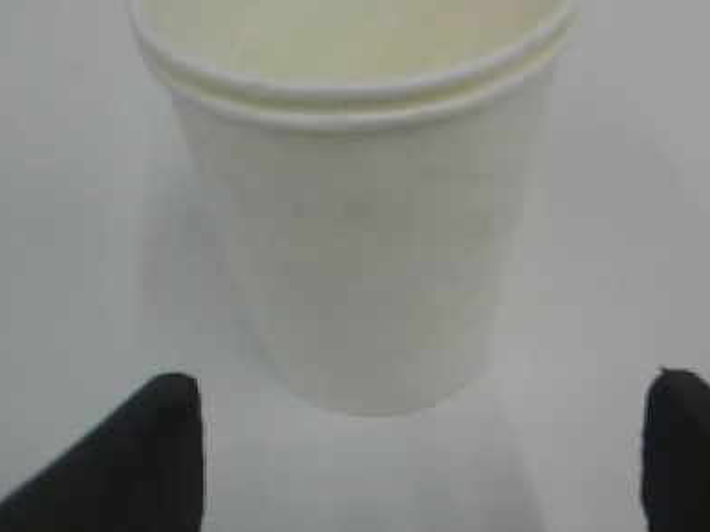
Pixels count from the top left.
Operator: Please determine how far apart pixel <187, 2> and pixel <425, 88> are. Report lengths in m.
Robot: 0.049
Operator: Depth reading at the paper cup at pixel <359, 158> (m)?
Robot: 0.127
Operator: Quick check: how far is pixel <266, 50> from pixel <588, 324> (m)?
Robot: 0.092
Operator: Compute the norm of the vector from pixel <687, 282> to the paper cup at pixel <359, 158>. Report lengths in m.
Robot: 0.111
Operator: Guess how far pixel <588, 324> is from the lens. Report lengths in m.
Robot: 0.198
Operator: So which is further, pixel <187, 2> or pixel <670, 479>?
Robot: pixel <187, 2>
Operator: Determine whether pixel <687, 282> or pixel <425, 88> is closer to the camera.
Robot: pixel <425, 88>
